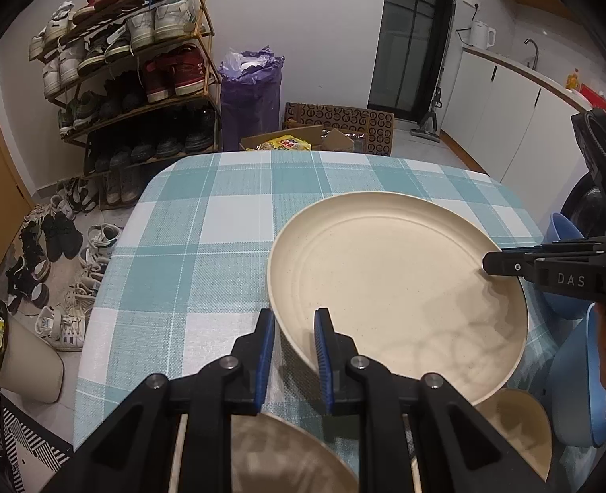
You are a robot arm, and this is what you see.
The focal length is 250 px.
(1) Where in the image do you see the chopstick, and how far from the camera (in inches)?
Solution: I'd need a view that shows the chopstick, and this one doesn't.
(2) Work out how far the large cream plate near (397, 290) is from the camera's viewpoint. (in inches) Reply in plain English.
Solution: Around 6.7 inches.
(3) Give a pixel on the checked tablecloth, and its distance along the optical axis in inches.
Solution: (202, 234), 9.4 inches
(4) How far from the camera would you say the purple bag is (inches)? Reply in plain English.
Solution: The purple bag sits about 23.8 inches away.
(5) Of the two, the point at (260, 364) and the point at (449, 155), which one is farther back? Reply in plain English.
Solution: The point at (449, 155), it's more distant.
